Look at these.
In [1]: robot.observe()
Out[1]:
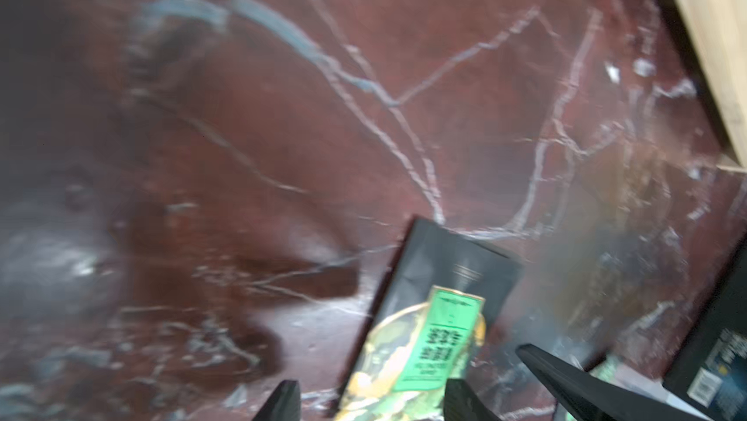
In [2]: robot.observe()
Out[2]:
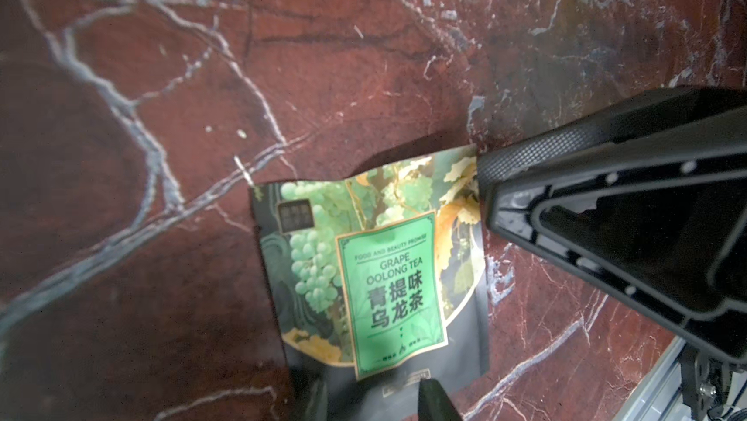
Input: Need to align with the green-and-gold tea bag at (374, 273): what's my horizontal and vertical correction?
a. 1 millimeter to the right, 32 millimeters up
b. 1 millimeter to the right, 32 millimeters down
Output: a
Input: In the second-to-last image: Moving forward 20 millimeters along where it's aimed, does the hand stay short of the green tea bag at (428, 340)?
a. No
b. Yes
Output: b
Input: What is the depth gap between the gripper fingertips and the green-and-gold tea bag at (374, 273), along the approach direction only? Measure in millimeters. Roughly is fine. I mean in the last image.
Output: 17 millimeters
